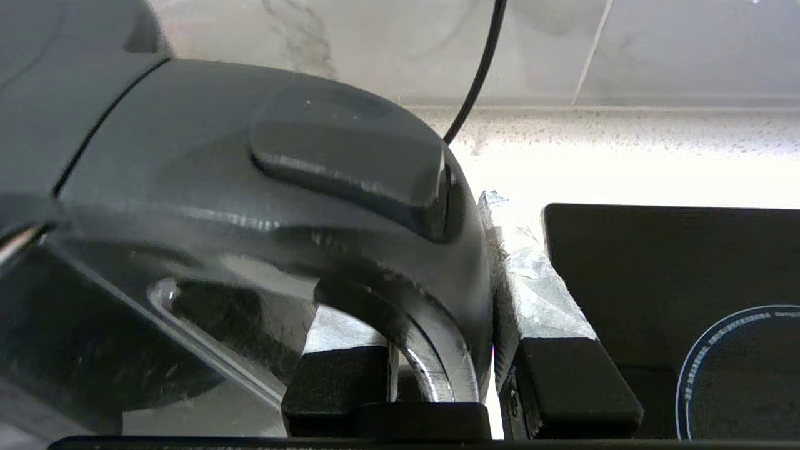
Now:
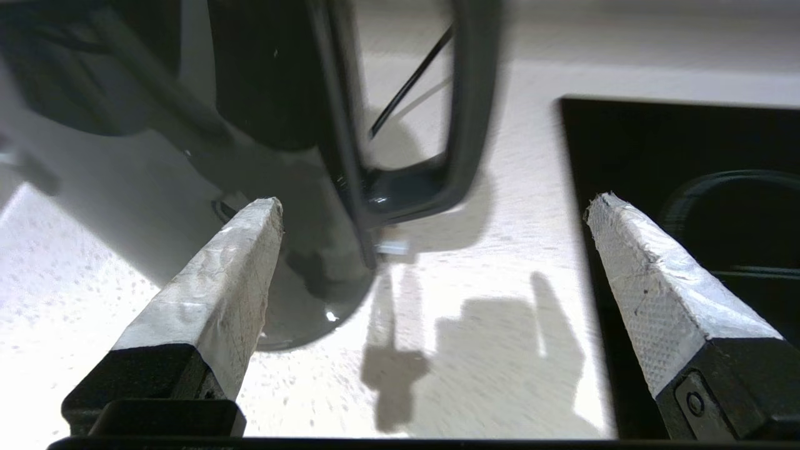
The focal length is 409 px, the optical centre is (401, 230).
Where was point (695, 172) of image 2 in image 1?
[736, 307]
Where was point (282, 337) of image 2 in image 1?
out of view
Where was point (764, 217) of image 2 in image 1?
out of view
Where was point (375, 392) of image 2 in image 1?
out of view
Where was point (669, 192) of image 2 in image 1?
[701, 338]
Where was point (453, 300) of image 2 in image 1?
out of view
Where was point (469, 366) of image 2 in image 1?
out of view
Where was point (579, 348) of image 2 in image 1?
out of view
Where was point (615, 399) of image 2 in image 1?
out of view
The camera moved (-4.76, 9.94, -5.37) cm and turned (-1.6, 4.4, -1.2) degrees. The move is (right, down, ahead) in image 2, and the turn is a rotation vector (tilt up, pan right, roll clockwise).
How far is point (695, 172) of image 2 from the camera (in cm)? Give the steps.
Match in image 1: (736, 307)
Lens distortion: small
With the camera's turn undone = (736, 307) rotated by (1.6, -4.4, 1.2) degrees = (684, 297)
Disparity in y = 297 − 172 = 125 px
Pixels from centre = 297 − 230 = 67 px
Depth = (focal length × move down − pixels from centre × move ahead) / disparity = (409 × 9.94 − 67 × (-5.37)) / 125 = (4065.46 − (-359.79)) / 125 = 4425.25 / 125 = 35.4 cm
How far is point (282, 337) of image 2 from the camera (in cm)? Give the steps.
Match in image 1: out of view, so can't triangulate
Estimated depth ≈ 26.3 cm
